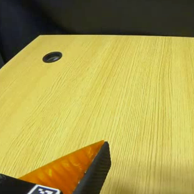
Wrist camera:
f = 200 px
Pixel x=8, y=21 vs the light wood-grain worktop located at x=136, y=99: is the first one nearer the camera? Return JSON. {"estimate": false}
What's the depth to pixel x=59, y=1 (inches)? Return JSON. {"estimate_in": 20.5}
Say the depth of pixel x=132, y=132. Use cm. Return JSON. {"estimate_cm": 28.0}
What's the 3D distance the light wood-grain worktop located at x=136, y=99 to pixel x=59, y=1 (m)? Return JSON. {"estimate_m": 0.412}
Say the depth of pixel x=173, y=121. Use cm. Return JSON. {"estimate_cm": 28.0}
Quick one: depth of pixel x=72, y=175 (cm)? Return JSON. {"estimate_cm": 11.3}
